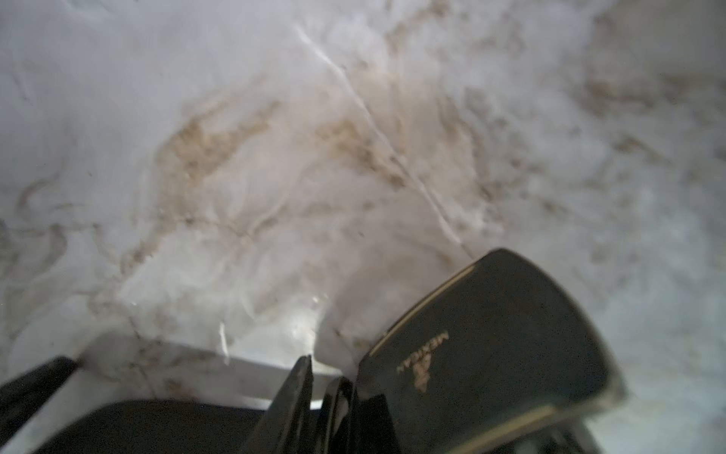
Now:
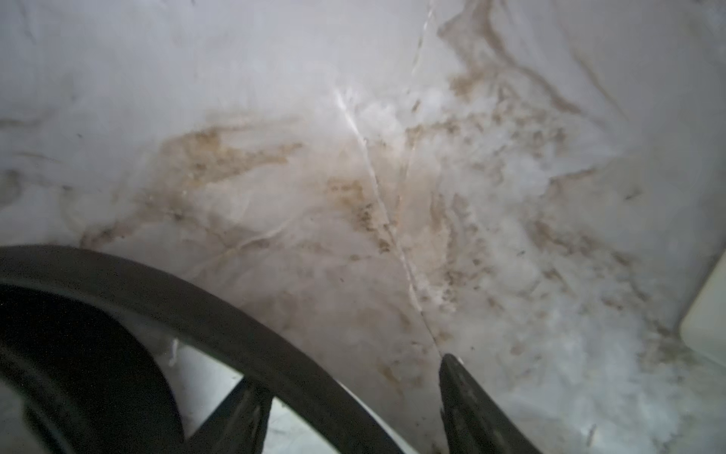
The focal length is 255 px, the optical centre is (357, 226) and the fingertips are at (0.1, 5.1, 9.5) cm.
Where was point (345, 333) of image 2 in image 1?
[380, 291]
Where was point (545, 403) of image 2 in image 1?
[658, 314]
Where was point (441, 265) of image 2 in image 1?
[471, 181]
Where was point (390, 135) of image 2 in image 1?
[368, 50]
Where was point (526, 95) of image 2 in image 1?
out of view
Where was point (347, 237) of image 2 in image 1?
[354, 185]
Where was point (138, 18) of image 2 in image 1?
[96, 37]
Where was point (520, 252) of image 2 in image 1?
[574, 131]
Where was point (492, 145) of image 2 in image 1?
[498, 7]
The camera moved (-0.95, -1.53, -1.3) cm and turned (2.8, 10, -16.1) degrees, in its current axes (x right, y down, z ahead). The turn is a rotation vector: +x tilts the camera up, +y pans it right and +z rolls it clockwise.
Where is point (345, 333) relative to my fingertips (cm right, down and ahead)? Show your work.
Same point in image 1: (380, 291)
Lens distortion: small, but non-square pixels can throw off triangulation
Depth ~ 10.5 cm
Right of the camera ~ -0.5 cm
Down from the camera ~ 4.1 cm
From the fingertips = (right, down, depth) - fingertips = (-0.5, 4.1, 10.5) - (0.1, 5.1, 9.5) = (-0.6, -1.0, 1.0) cm
Is that point where the fingertips would close? maybe
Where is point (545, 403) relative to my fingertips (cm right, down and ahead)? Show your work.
Same point in image 1: (658, 314)
Lens distortion: small, but non-square pixels can throw off triangulation
Depth ~ 10.5 cm
Right of the camera ~ 7.8 cm
Down from the camera ~ 6.8 cm
From the fingertips = (right, down, depth) - fingertips = (7.8, 6.8, 10.5) - (0.1, 5.1, 9.5) = (7.7, 1.7, 1.0) cm
Is that point where the fingertips would close? no
